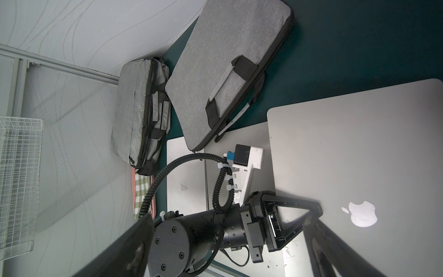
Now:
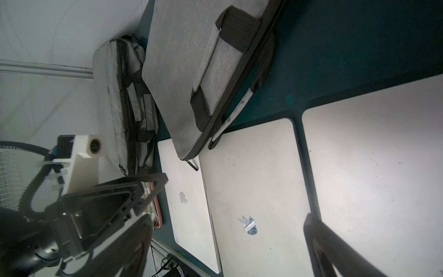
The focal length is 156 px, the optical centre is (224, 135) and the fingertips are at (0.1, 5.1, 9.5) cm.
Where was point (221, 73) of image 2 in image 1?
[231, 91]
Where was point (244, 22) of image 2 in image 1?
[249, 65]
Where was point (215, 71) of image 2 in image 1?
[226, 89]
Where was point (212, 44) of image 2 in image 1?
[227, 73]
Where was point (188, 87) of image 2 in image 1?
[205, 98]
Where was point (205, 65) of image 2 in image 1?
[220, 85]
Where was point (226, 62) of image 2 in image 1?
[235, 85]
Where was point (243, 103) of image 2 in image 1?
[242, 111]
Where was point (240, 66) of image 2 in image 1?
[243, 88]
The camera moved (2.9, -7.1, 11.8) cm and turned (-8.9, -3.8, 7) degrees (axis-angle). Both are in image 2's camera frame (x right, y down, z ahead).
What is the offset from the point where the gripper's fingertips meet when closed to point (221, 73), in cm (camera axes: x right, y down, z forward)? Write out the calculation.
Same point in image 1: (231, 91)
Lens distortion: small
Without the rotation = (231, 91) rotated by (8.9, 3.8, -7) degrees = (235, 62)
Parallax in x = 235 - 221 = 14 px
Pixels from centre = 235 - 224 = 11 px
Depth = (focal length · move right - pixels from centre · move ahead) / parallax = (156 · 2.9 - 11 · 11.8) / 14 = (452.4 - 129.8) / 14 = 322.6 / 14 = 23.0 cm
Right of the camera ≈ -0.5 cm
Down from the camera ≈ -8.6 cm
From the fingertips = (right, down, depth) - fingertips = (-0.5, -8.6, 23.0) - (0.1, 5.1, 9.5) = (-0.6, -13.7, 13.5) cm
Would the fingertips close on that exact spot? no
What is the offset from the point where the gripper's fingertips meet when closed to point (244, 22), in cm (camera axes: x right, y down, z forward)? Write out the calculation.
Same point in image 1: (249, 65)
Lens distortion: small
Without the rotation = (249, 65) rotated by (8.9, 3.8, -7) degrees = (251, 29)
Parallax in x = 251 - 244 = 7 px, too small to triangulate
Depth ≈ 19.4 cm
Right of the camera ≈ 2.5 cm
Down from the camera ≈ -13.1 cm
From the fingertips = (right, down, depth) - fingertips = (2.5, -13.1, 19.4) - (0.1, 5.1, 9.5) = (2.4, -18.2, 9.9) cm
Would the fingertips close on that exact spot? no
